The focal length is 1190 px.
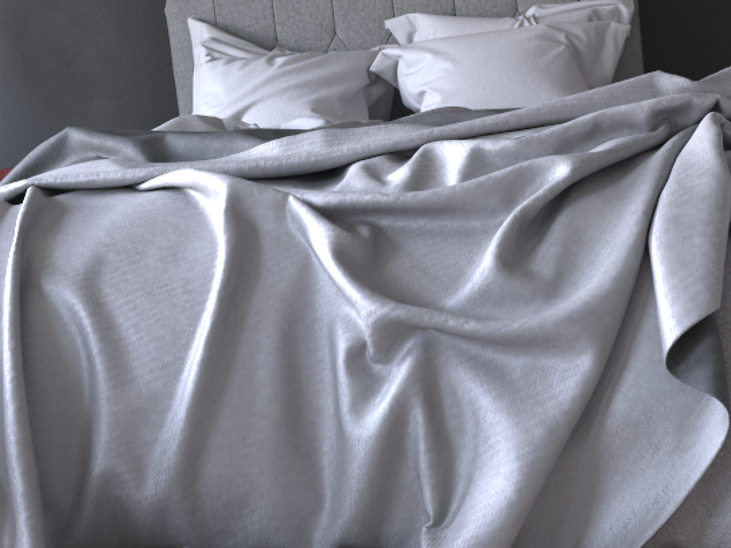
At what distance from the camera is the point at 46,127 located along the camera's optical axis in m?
4.91

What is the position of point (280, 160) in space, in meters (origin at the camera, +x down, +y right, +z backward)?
(-0.22, -0.17, -2.35)

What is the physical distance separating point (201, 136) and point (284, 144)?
0.24m

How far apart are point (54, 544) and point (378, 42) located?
2.90 meters

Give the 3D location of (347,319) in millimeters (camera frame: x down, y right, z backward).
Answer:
(77, -30, -2004)

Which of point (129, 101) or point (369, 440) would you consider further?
point (129, 101)

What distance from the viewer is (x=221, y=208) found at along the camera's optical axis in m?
2.11

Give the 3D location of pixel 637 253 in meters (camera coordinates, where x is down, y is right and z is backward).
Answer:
(-0.03, 0.43, -1.91)

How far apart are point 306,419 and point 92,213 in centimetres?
65

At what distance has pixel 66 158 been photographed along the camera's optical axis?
2.80m

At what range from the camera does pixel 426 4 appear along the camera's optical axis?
14.7 ft

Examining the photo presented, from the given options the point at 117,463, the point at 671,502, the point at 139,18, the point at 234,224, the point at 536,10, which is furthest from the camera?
the point at 139,18

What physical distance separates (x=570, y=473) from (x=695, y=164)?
55 centimetres

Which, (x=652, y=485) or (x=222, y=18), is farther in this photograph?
(x=222, y=18)

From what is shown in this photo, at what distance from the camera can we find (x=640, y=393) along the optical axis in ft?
6.10

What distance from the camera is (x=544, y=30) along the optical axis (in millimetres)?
4014

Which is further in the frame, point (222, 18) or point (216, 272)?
point (222, 18)

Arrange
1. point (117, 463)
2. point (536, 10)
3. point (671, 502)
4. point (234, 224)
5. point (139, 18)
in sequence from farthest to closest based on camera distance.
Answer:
point (139, 18), point (536, 10), point (234, 224), point (117, 463), point (671, 502)

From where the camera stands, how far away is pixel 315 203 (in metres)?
2.11

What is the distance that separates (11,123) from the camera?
16.2ft

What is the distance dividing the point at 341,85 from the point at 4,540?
250cm

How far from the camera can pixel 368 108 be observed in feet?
14.4

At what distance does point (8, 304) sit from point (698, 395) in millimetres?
1155
